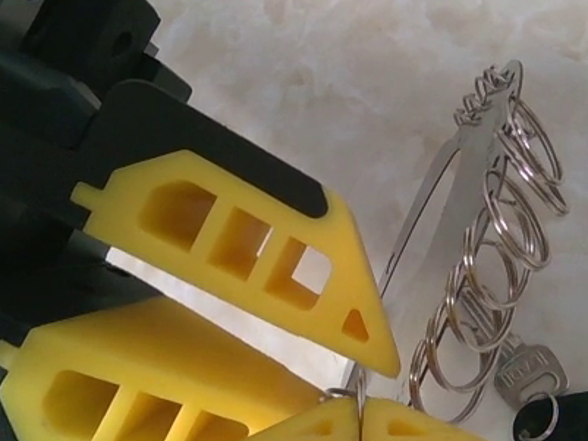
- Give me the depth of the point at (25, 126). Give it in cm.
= 9.4
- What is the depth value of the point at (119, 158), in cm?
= 9.4
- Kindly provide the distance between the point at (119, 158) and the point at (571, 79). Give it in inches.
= 8.7
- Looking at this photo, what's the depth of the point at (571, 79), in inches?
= 9.6
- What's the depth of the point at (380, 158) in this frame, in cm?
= 27.6
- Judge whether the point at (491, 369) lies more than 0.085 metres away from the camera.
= Yes.
